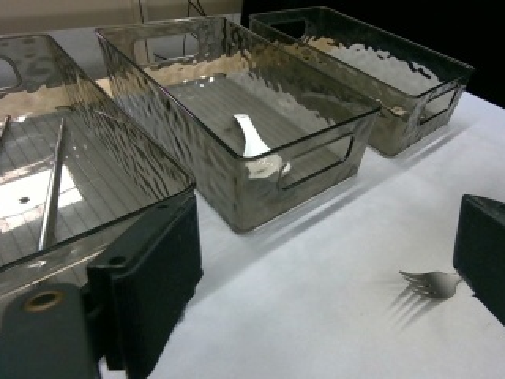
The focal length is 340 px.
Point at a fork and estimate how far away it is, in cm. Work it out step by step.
Location: (433, 285)
Edge pixels: (429, 297), (430, 272)
Apparent size = sqrt((430 - 429)**2 + (297 - 272)**2) = 25 px
True size ~ 1.9 cm
Distance = focal length * true size / apparent size = 340 * 1.9 / 25 = 25.8 cm
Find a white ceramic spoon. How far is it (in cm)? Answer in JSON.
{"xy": [265, 166], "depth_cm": 23.6}
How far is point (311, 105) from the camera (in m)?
0.37
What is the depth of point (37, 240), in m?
0.24
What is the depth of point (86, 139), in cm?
32.5
